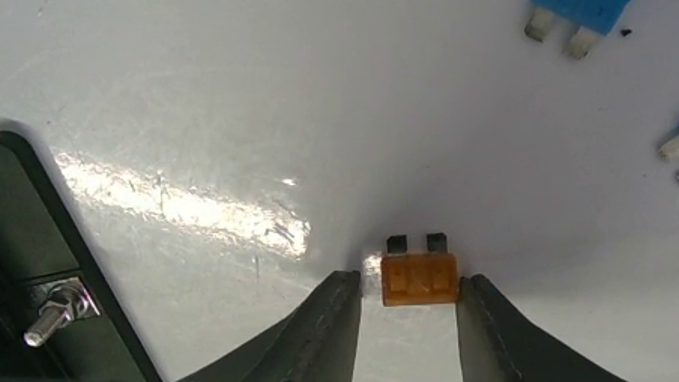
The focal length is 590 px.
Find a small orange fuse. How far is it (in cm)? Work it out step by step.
Location: (416, 278)
Edge pixels: (382, 271), (456, 267)
Size in the image = sqrt((456 - 382)^2 + (271 - 267)^2) = 74 px
True size ≈ 1.8 cm
Depth = focal length * true size / size in the image = 590 * 1.8 / 74 = 14.4 cm
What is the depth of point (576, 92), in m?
0.129
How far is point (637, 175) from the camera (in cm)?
13.8
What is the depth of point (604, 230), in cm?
14.5
